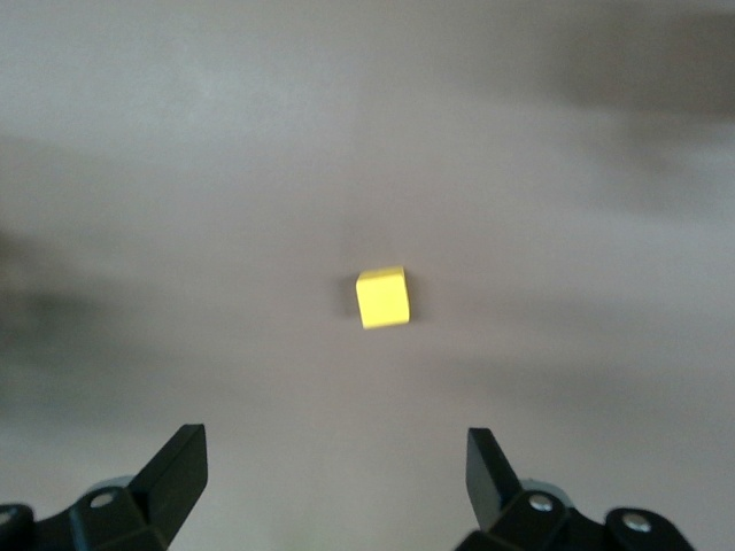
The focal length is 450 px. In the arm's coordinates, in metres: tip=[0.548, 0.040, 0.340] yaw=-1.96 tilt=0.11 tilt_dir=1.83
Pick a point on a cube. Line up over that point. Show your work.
Cube: at (383, 299)
Going straight down, the gripper lands at: (382, 283)
Error right in the picture ≈ 0.001 m
Error up in the picture ≈ -0.016 m
Picture right, in the arm's axes = (cos(yaw), sin(yaw)) = (cos(-1.96), sin(-1.96)) = (-0.379, -0.925)
Picture up, in the arm's axes = (-sin(yaw), cos(yaw)) = (0.925, -0.379)
Move = error right × picture right + error up × picture up = 0.001 × (-0.379, -0.925) + (-0.016) × (0.925, -0.379) = (-0.015, 0.005) m
Target = tip + move = (0.548, 0.040) + (-0.015, 0.005) = (0.533, 0.045) m
Length of the move = √((-0.015)² + 0.005²) = 0.016 m
Lined up before the move (within 0.02 m)? 0.016 < 0.02, so yes
